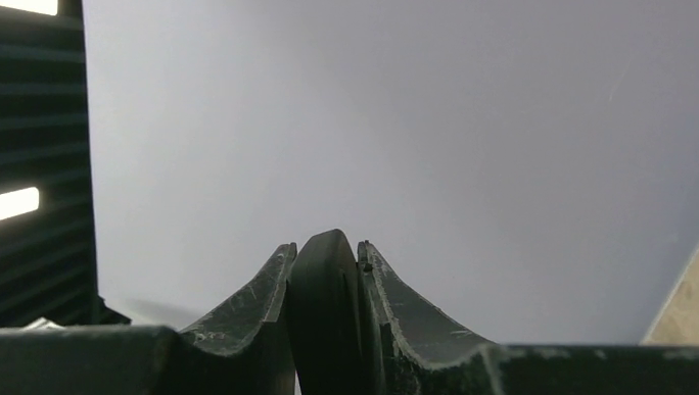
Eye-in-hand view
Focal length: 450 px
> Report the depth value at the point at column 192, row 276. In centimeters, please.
about 83.3 centimeters
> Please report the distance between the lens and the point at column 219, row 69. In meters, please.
about 0.671 meters
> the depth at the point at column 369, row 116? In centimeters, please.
about 61.0 centimeters
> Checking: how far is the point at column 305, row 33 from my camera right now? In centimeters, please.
about 60.2 centimeters
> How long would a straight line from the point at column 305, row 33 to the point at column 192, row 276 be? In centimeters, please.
about 50.0 centimeters
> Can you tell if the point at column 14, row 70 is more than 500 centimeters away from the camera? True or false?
false
